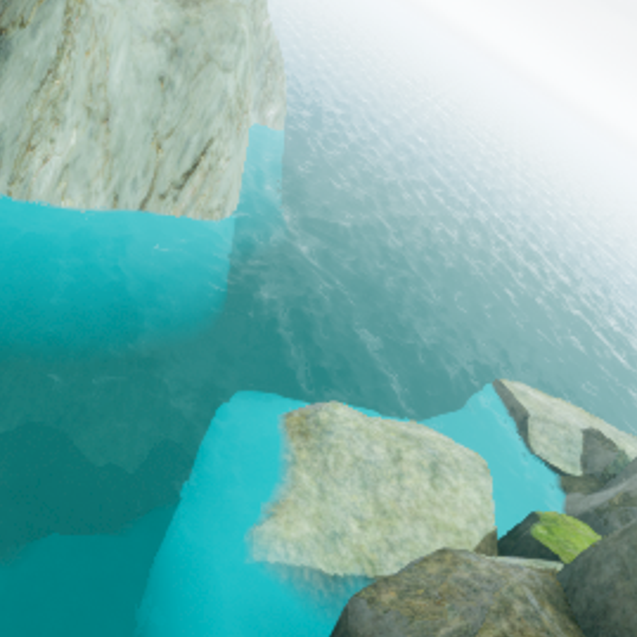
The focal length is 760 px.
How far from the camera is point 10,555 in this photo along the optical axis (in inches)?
683

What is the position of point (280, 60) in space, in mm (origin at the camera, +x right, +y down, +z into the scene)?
(-2124, -14220, 39784)

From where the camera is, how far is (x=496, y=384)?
98.6ft

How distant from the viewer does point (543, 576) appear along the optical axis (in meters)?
17.3

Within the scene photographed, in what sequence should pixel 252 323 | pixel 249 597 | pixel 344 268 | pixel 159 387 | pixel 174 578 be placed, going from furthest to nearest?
pixel 344 268
pixel 252 323
pixel 159 387
pixel 174 578
pixel 249 597

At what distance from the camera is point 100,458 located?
2481 cm

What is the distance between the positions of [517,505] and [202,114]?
15.4 m

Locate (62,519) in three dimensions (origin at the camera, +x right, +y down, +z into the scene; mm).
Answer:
(-7701, 5782, 23083)

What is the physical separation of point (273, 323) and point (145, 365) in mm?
14061

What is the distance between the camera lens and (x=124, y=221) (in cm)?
2333

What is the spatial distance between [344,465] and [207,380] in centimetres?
1281

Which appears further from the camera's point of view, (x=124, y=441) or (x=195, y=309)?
(x=195, y=309)

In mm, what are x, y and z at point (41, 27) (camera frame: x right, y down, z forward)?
(-7192, -7532, 17922)

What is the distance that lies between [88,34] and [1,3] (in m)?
2.43

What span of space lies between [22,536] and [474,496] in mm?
12315

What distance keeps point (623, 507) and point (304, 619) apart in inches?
500

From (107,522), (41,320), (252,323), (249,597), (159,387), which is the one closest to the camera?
(249,597)

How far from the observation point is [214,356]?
31.2m

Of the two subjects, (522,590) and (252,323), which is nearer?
(522,590)

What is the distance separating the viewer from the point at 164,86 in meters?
22.5

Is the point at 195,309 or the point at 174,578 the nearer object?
the point at 174,578

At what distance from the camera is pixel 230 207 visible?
27550 millimetres

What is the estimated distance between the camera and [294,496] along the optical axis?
58.1 ft
